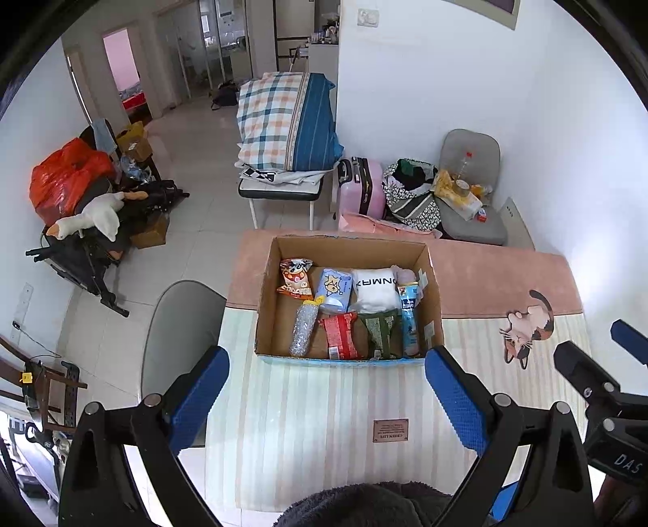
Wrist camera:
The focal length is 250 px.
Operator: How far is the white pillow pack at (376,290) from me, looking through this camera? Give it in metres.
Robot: 0.496 meters
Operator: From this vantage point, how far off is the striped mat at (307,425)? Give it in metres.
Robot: 0.418 meters
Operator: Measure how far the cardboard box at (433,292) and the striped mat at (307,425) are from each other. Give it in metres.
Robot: 0.359 meters
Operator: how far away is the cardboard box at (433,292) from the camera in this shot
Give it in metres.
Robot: 0.460 meters
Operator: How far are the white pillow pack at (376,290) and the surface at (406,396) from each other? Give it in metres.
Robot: 0.229 meters
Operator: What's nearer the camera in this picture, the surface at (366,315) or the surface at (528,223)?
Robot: the surface at (366,315)
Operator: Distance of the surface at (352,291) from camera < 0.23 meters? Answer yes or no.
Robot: no
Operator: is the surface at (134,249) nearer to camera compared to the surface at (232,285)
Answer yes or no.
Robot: no
